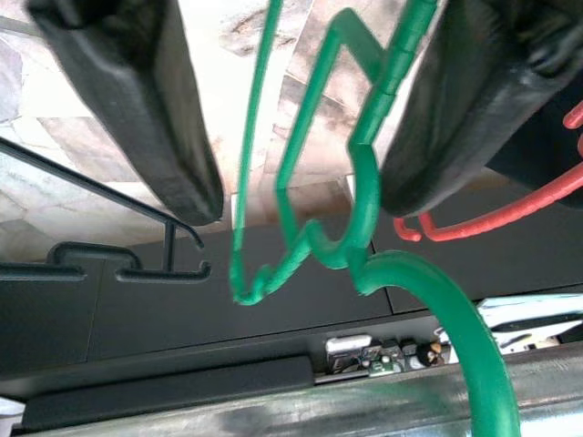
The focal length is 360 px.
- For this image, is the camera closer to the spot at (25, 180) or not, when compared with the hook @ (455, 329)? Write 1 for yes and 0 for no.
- 0
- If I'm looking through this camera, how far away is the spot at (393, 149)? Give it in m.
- 0.089 m
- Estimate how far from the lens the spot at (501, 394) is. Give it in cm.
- 6.5 cm
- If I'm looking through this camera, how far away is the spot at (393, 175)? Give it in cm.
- 8.9 cm
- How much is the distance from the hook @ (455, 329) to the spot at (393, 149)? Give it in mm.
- 44 mm
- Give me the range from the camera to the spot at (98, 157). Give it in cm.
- 100.8 cm
